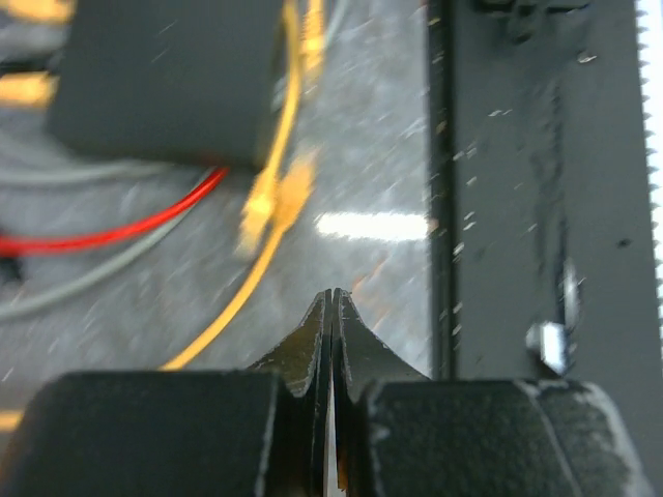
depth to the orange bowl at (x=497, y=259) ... no orange bowl in this image
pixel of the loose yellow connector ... (x=269, y=198)
